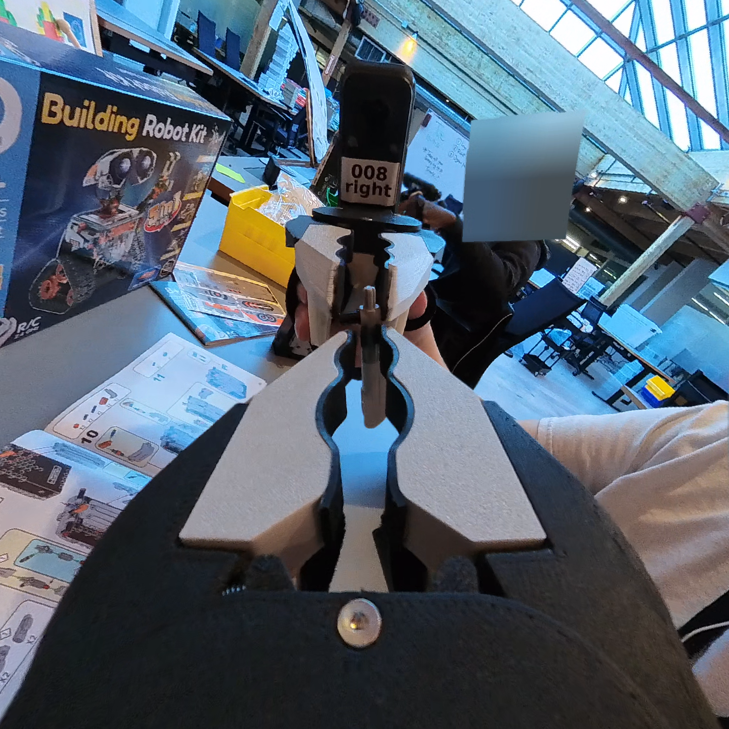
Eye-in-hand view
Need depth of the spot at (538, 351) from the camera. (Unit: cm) 462.8 cm
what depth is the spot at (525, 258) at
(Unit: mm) 1253 mm
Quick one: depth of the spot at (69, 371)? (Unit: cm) 33.7 cm
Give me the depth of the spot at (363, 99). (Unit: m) 0.222 m
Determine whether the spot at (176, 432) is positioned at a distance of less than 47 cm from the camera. yes
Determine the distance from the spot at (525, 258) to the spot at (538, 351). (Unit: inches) 148.3 in
